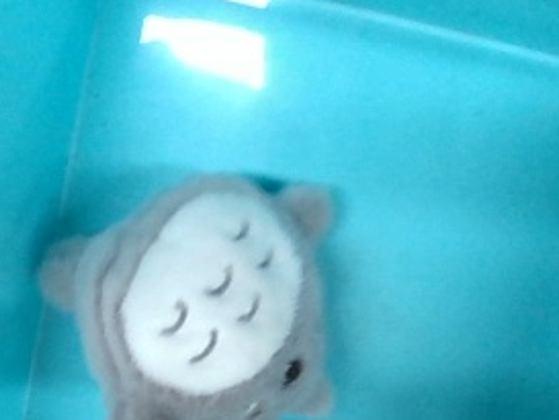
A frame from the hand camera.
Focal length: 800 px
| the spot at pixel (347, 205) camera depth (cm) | 30.4 |
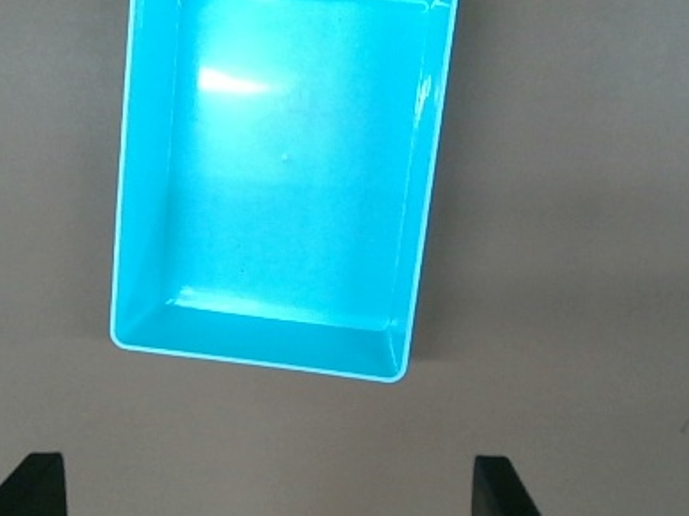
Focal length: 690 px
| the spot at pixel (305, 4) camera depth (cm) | 59.4 |
